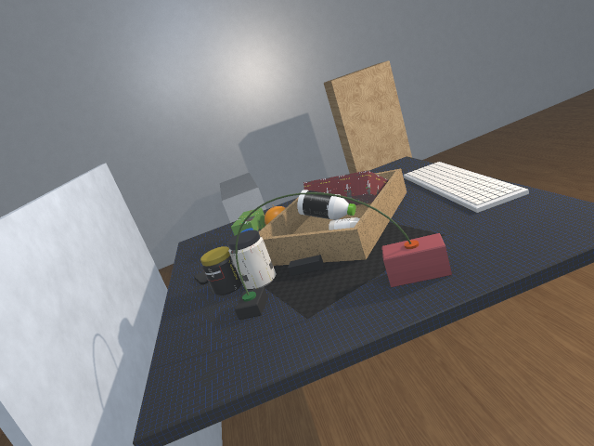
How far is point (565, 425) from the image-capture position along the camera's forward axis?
116.4cm

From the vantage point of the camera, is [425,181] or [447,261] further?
[425,181]

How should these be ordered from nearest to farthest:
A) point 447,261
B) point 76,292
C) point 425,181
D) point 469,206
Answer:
point 447,261
point 76,292
point 469,206
point 425,181

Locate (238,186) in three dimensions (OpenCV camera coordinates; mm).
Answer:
(-396, -246, 2769)

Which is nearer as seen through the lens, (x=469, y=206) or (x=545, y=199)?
(x=545, y=199)

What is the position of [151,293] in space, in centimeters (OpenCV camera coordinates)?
(-47.9, 23.1, 136.0)

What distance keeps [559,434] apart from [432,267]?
80.5 cm

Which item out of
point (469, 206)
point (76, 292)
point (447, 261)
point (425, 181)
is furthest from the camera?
point (425, 181)

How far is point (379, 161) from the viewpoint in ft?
8.007

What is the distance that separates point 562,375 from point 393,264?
0.964 meters

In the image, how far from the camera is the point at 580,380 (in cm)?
127.8

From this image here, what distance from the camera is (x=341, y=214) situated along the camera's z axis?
3.479ft

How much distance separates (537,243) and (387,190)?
1.335ft

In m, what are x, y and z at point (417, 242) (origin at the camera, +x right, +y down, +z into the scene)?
(0.221, 0.037, 0.760)

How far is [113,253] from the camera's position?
45.53 inches

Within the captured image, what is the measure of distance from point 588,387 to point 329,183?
100.3 cm

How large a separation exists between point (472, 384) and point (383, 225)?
752 millimetres

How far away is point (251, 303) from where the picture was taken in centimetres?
83.5

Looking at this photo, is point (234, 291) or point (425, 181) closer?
point (234, 291)

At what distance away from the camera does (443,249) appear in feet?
2.398

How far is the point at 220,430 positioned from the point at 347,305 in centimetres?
107.4

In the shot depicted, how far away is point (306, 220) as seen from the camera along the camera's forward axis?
127.3 cm

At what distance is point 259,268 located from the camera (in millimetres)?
932
